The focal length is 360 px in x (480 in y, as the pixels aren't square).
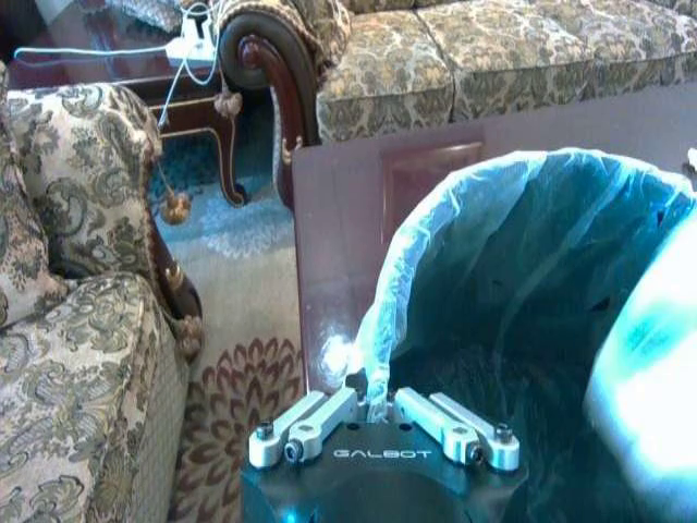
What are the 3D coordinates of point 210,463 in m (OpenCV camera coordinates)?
(-0.413, 0.433, 1.010)

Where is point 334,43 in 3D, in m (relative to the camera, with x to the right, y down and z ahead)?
(-0.071, -0.627, 1.336)

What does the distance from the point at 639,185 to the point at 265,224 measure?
1.432 m

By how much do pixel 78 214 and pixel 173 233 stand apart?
0.726 meters

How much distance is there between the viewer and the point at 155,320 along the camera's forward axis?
80.7 centimetres

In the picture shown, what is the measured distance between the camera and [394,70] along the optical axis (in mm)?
1290

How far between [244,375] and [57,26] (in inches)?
56.94

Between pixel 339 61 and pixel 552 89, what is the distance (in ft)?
2.672

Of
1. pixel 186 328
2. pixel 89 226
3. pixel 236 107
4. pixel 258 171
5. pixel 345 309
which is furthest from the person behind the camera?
pixel 258 171

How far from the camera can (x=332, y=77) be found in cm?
129.3

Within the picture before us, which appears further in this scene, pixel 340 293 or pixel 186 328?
pixel 186 328

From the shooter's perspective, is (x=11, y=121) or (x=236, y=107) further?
(x=236, y=107)

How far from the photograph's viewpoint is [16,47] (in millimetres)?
1578

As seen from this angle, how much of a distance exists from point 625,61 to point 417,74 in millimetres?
792

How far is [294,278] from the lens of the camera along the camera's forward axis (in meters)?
1.355

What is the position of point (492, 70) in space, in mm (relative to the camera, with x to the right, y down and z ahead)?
(506, -527, 1278)

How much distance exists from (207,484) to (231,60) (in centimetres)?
99.5

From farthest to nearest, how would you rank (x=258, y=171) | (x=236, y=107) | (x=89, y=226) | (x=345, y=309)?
(x=258, y=171) → (x=236, y=107) → (x=89, y=226) → (x=345, y=309)

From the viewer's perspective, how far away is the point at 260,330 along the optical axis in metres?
1.237

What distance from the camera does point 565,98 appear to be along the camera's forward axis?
1.349 meters

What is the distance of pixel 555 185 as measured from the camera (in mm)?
210

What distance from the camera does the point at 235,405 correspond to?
3.599ft

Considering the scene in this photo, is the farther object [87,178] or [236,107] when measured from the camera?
[236,107]
